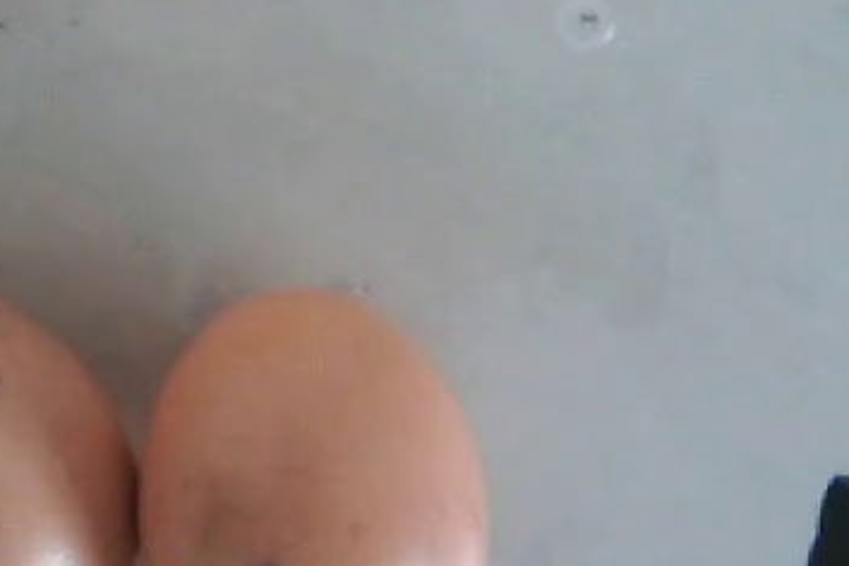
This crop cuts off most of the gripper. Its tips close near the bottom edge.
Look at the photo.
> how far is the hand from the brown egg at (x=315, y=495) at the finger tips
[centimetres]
about 1.0 cm
